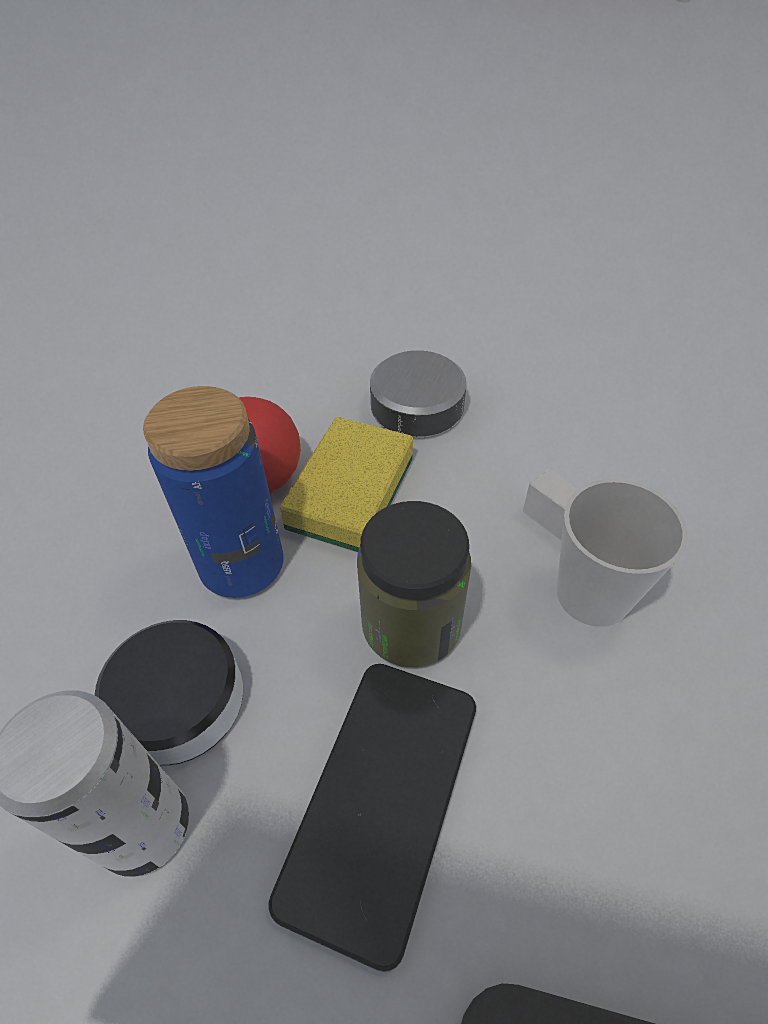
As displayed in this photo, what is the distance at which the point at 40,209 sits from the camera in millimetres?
844

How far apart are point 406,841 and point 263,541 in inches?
7.98

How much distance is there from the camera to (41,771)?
267mm

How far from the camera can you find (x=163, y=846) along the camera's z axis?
348mm

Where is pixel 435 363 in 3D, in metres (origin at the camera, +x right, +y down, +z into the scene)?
(0.046, -0.133, 0.583)

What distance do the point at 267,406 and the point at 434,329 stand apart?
0.25 m

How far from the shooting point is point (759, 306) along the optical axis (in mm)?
690

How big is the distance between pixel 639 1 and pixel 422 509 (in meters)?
1.55

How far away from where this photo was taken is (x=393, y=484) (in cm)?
51.6

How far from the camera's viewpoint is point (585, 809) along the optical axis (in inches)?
14.98

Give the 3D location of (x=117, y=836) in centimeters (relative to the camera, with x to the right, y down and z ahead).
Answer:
(-12.5, 15.2, 30.5)

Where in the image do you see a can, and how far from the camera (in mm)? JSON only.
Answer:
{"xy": [173, 689], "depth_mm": 393}

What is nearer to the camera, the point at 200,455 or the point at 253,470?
the point at 200,455

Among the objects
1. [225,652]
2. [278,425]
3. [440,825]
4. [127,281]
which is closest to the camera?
[440,825]

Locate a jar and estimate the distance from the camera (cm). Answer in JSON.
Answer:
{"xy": [216, 488], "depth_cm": 37.7}

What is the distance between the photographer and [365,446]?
52.9 cm

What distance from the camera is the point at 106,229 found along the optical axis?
81.0 centimetres

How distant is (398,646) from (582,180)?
74.9cm
